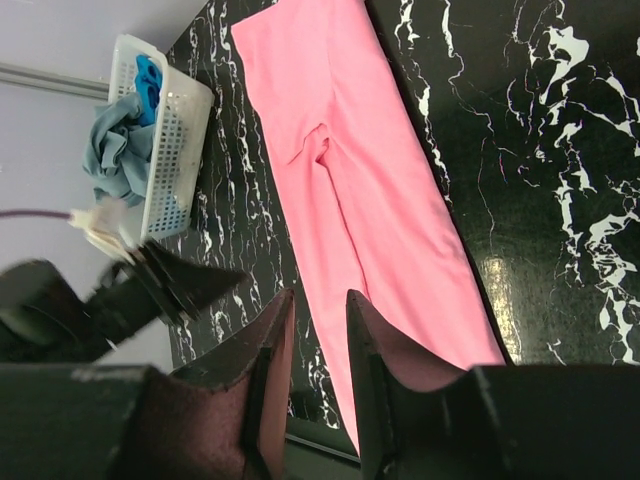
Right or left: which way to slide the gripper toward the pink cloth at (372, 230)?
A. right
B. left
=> A
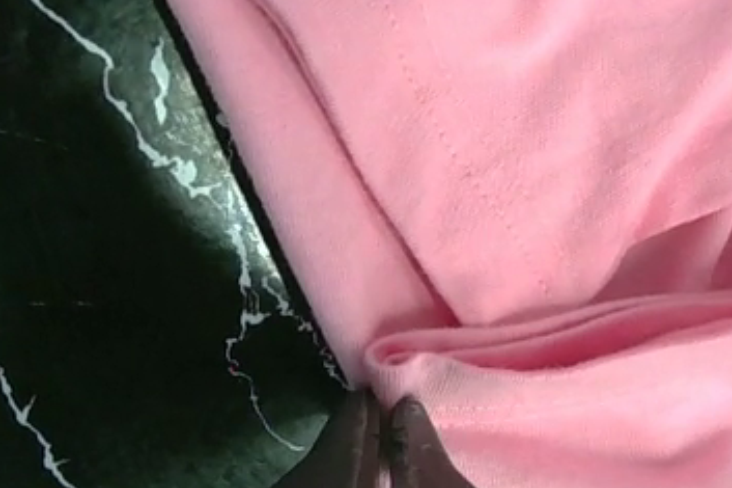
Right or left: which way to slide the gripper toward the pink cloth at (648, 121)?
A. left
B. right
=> B
